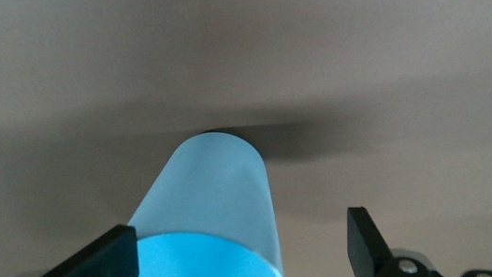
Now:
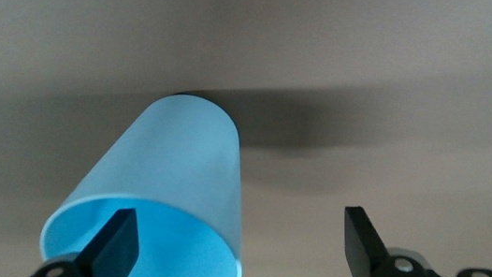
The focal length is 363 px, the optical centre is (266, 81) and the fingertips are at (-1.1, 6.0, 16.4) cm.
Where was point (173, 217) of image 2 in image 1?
[210, 245]
